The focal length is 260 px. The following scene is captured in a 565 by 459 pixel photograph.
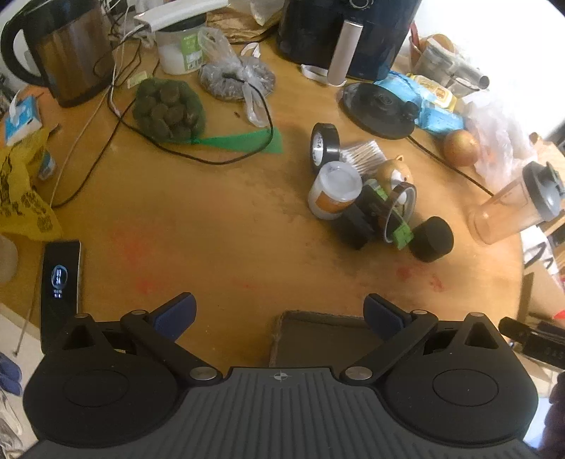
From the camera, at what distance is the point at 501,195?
30.8 cm

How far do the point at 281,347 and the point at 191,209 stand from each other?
205 mm

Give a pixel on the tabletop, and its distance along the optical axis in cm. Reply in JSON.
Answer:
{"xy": [212, 219], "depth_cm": 32.1}

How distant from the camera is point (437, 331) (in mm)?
81

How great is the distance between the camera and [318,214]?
0.33 m

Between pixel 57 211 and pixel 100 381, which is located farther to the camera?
pixel 57 211

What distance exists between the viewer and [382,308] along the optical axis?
11.3 centimetres

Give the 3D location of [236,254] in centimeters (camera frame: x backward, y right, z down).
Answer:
(-31.1, -5.2, 2.2)

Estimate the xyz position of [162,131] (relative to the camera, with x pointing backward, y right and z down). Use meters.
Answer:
(-0.327, -0.167, -0.148)

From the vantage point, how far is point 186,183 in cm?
33.4

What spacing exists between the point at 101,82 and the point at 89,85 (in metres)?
0.03

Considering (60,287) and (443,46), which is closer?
(60,287)

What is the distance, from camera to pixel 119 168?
12.90 inches

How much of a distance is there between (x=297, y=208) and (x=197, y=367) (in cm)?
29.3

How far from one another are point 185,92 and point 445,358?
424 mm

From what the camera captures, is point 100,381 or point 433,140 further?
point 433,140

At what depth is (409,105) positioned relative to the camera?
41.8cm

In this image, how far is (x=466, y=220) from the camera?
38.8 cm
